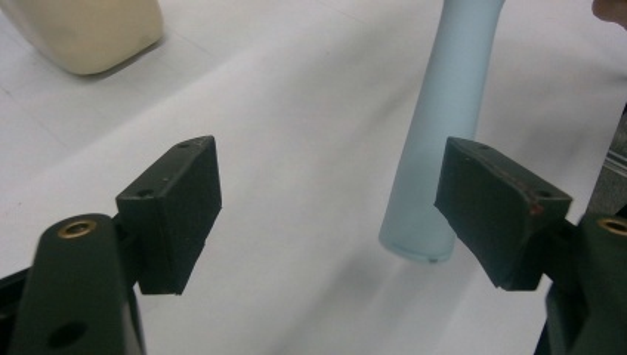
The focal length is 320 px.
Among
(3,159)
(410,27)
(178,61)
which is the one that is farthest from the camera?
(410,27)

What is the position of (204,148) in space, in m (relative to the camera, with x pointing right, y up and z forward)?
(-0.034, 0.009, 0.100)

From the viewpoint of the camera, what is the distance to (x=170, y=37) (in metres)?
0.26

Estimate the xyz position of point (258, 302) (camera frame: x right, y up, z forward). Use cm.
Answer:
(-2.7, -6.1, 15.7)

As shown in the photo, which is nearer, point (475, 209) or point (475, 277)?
point (475, 209)

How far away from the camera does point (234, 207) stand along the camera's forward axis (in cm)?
18.4

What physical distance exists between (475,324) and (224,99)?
0.20 m

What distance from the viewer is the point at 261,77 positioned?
0.24m

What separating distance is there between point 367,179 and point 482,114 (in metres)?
0.11

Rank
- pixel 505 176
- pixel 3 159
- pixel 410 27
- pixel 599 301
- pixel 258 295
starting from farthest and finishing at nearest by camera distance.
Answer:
pixel 410 27 → pixel 3 159 → pixel 258 295 → pixel 505 176 → pixel 599 301

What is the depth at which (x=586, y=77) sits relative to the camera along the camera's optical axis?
26.6 cm

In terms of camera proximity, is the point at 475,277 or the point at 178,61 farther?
the point at 178,61

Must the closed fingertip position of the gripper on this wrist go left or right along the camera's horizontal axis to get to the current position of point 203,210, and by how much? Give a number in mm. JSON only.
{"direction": "left", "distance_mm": 38}

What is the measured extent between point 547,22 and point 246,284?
1.187 ft

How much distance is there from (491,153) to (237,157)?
0.15 meters

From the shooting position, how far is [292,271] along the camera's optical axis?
6.54 inches

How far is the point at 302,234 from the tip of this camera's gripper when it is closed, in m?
0.08

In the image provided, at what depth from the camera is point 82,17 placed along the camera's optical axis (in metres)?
0.20

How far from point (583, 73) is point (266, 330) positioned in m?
0.32

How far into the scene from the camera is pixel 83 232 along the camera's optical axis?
69 mm

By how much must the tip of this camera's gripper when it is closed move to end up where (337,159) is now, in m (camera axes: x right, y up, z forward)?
(0.011, 0.007, 0.099)

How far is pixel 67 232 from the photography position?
2.75 inches

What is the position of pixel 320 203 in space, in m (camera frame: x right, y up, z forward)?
(0.004, -0.015, 0.189)

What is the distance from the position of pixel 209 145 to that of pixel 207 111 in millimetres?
129

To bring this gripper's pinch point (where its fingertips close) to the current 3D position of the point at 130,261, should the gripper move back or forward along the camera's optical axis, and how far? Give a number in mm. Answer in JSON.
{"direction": "back", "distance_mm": 36}

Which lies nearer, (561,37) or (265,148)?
(265,148)

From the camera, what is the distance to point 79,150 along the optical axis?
198mm
